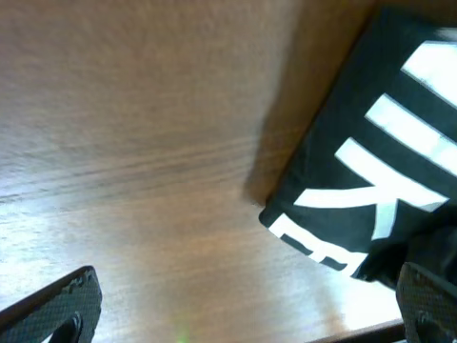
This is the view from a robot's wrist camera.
the shirt at pixel (441,143) side relative to gripper (left/right):
Right
forward distance from the fingertips along the gripper's pointing direction to the shirt at pixel (441,143):
89 millimeters
gripper line to the shirt at pixel (441,143), vertical (wrist cam):
12 millimeters up
